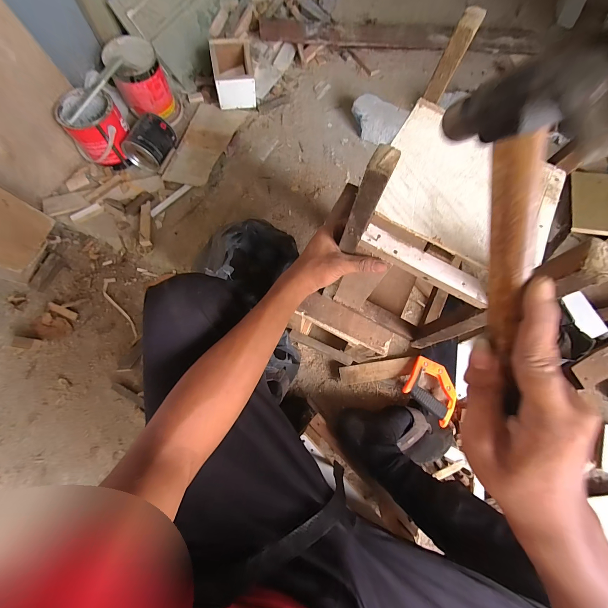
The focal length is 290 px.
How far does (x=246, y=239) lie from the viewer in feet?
2.24

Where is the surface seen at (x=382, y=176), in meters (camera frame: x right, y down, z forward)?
(0.067, -0.110, 0.246)

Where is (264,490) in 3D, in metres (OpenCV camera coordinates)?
(-0.048, 0.226, 0.349)

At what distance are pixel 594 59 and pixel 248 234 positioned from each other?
151.1cm

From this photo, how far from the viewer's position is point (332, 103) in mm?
1015

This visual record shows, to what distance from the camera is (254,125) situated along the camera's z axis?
0.97m

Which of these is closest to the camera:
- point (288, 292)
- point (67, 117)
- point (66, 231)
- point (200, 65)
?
point (288, 292)

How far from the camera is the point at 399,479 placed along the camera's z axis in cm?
54.4

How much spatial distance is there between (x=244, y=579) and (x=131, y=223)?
0.88 metres

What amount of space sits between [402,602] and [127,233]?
0.99 metres

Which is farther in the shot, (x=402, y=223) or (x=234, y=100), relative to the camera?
(x=234, y=100)

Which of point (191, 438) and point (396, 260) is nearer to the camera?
point (191, 438)

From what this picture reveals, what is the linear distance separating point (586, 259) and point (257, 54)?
128.3cm

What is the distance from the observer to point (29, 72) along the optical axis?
29.33 inches

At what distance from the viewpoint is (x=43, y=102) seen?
79.3 cm

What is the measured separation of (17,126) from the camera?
0.76m

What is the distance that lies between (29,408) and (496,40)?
195.6 cm

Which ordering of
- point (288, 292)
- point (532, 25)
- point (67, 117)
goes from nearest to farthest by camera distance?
point (288, 292) < point (67, 117) < point (532, 25)

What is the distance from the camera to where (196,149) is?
2.992 feet

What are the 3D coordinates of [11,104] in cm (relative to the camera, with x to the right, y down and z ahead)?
(-75.0, -51.3, 73.6)

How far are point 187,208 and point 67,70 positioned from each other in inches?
25.12

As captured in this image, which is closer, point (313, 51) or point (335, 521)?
point (335, 521)

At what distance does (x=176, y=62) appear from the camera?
38.56 inches
